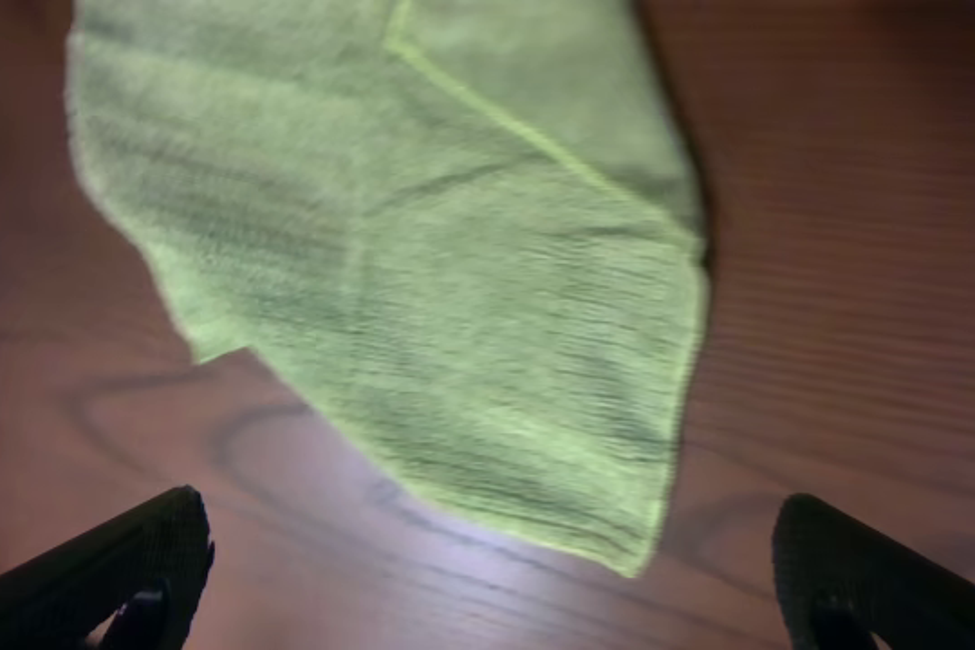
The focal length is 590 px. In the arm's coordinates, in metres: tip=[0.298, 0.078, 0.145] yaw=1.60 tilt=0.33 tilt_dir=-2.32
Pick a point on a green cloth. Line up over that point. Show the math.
Green cloth: at (387, 172)
Where the gripper would land: (575, 333)
Gap right in the image ~ -0.083 m
Gap up in the image ~ 0.066 m
Image right, in the arm's axes = (cos(yaw), sin(yaw)) = (cos(1.60), sin(1.60)) = (-0.029, 1.000)
Image up, in the arm's axes = (-sin(yaw), cos(yaw)) = (-1.000, -0.029)
Move = gap right * image right + gap up * image up = -0.083 * (-0.029, 1.000) + 0.066 * (-1.000, -0.029) = (-0.064, -0.085) m
New position = tip + move = (0.298, 0.078) + (-0.064, -0.085) = (0.234, -0.007) m
Length of the move = sqrt((-0.064)**2 + (-0.085)**2) = 0.106 m
Lined up before moving (within 0.02 m)? 0.106 >= 0.02, so no
